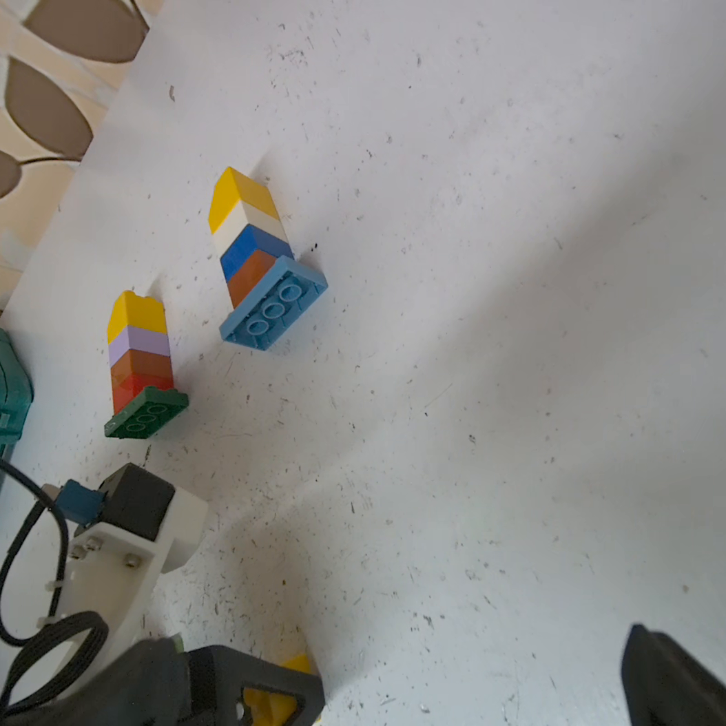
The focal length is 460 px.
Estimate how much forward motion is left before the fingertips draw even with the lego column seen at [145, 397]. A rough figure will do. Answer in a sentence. Ignoring sideways offset, the lego column seen at [145, 397] is ahead of the fingertips along the gripper's pointing direction by 0.23 m.
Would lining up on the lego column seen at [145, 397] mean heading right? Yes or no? no
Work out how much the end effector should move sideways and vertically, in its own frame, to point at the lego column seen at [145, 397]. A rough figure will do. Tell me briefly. You'd move 0.18 m to the left and 0.05 m down.
